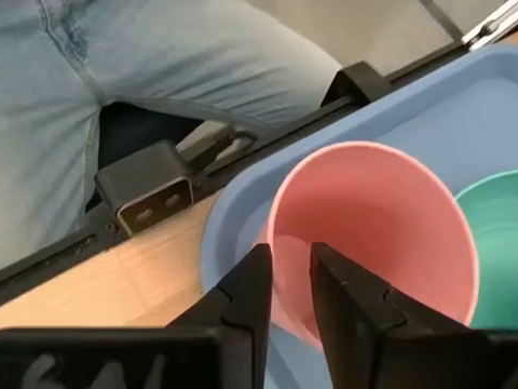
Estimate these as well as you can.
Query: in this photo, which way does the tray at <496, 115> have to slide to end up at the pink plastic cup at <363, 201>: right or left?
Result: left
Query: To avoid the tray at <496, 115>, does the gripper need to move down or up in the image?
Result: down
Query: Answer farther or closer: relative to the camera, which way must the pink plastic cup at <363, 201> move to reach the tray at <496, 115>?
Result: farther
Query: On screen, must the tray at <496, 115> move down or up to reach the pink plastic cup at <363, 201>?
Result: down
